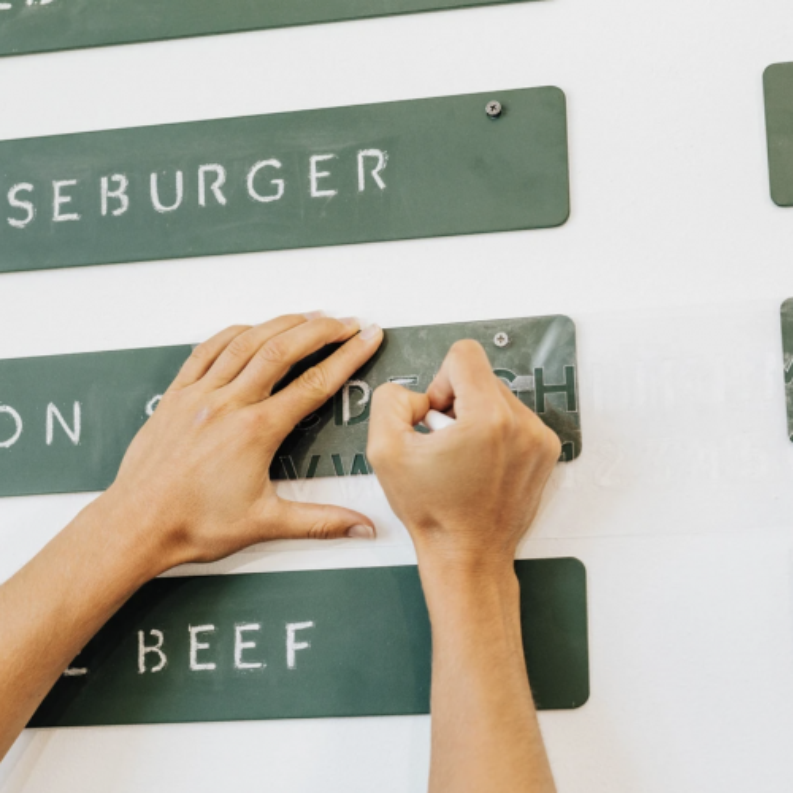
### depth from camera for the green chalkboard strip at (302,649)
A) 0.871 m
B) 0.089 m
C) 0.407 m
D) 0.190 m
A

